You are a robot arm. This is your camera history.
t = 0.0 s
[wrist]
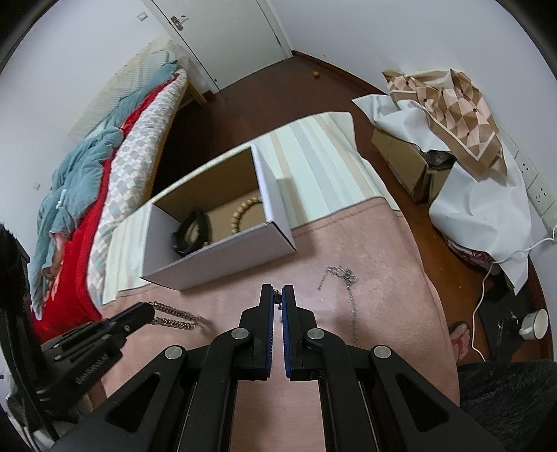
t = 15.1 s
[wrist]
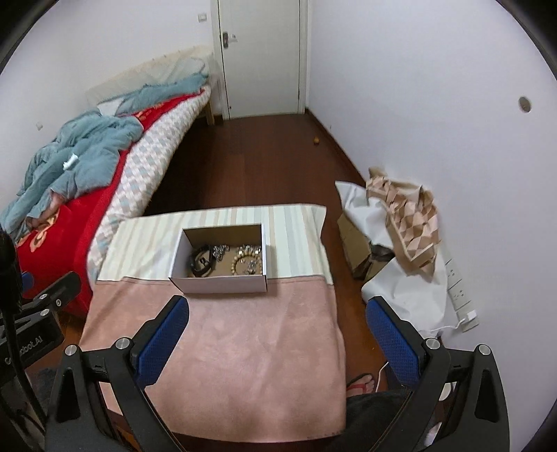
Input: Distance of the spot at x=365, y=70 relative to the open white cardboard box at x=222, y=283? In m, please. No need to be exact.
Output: approx. 1.28 metres
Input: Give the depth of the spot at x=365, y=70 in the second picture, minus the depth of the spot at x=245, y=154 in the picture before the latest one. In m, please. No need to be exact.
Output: 0.60 metres
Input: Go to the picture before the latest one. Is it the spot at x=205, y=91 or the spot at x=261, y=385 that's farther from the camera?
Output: the spot at x=205, y=91
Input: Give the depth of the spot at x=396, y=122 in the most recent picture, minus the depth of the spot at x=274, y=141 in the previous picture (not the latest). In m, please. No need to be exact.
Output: 0.44 metres
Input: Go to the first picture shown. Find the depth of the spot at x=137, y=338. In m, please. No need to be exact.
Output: approx. 0.28 metres
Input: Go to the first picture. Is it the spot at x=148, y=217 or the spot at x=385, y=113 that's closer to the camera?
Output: the spot at x=148, y=217
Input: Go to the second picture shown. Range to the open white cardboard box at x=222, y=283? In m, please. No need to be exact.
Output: approx. 0.38 metres
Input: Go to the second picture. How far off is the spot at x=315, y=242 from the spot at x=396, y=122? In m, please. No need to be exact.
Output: approx. 0.77 metres
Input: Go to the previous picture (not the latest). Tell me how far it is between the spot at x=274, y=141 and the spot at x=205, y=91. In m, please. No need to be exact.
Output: approx. 2.14 metres
